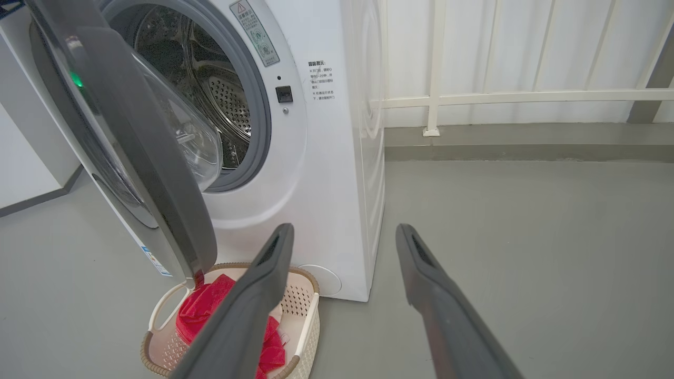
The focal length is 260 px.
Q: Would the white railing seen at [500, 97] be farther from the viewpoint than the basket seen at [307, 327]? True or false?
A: true
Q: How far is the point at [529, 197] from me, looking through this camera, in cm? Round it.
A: 89 centimeters
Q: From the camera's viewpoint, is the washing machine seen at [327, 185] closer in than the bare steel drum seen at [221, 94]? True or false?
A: true
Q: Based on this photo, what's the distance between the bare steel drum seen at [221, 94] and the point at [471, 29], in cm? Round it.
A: 105 centimeters
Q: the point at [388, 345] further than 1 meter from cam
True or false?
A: false
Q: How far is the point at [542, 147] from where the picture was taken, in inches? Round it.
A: 41 inches
